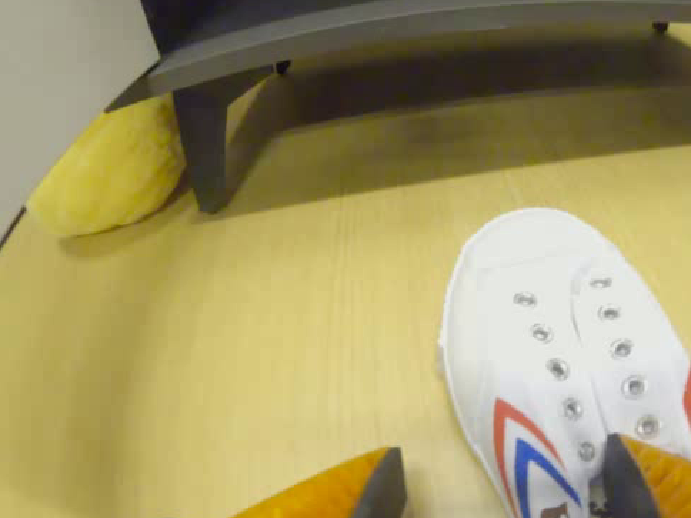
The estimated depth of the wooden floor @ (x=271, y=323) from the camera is 22 centimetres.
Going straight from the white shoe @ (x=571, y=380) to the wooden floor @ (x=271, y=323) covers 14 centimetres.
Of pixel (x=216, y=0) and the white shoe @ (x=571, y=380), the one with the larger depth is pixel (x=216, y=0).
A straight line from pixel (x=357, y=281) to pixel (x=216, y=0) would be 30 centimetres long.
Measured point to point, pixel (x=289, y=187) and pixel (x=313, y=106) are 11 centimetres apart.
